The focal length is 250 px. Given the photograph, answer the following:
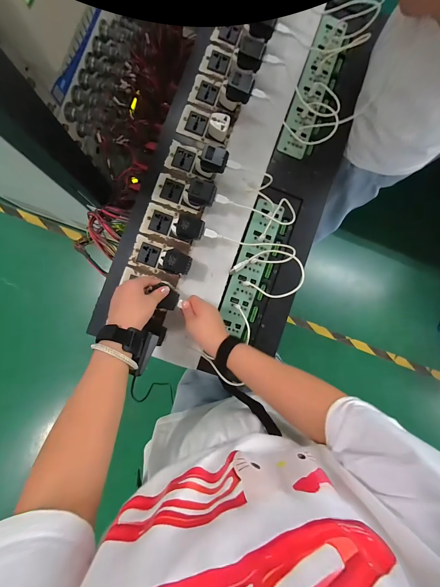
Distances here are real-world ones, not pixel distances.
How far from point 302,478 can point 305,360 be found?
1.145 metres

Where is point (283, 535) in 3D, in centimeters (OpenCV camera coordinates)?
(4.4, 16.7, 17.1)

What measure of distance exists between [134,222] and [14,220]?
1.279 metres

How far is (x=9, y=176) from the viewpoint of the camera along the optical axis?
96.4 cm

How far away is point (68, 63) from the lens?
408 millimetres

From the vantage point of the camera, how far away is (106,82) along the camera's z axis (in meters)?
0.505

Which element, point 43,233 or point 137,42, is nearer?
point 137,42

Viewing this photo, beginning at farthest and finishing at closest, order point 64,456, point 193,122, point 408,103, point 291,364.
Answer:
point 291,364 > point 193,122 > point 408,103 > point 64,456

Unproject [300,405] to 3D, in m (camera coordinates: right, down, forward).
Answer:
(0.116, 0.161, 0.358)

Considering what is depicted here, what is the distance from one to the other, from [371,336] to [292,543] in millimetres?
1575

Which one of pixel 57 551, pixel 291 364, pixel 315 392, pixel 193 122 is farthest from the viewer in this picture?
pixel 291 364

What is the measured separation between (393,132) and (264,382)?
51.4 cm

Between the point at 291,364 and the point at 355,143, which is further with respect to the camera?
the point at 291,364

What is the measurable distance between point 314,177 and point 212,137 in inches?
9.27

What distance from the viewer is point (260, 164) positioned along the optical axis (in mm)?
518

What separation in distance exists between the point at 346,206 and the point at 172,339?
0.619 metres

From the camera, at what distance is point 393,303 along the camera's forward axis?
1.442 meters

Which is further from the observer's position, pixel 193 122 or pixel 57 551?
pixel 193 122

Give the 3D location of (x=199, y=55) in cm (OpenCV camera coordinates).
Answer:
(-4.2, -49.3, 51.6)

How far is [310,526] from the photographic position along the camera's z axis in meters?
0.173

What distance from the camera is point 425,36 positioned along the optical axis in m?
0.367

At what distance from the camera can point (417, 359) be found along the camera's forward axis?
59.13 inches

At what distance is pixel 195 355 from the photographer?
50.3 centimetres
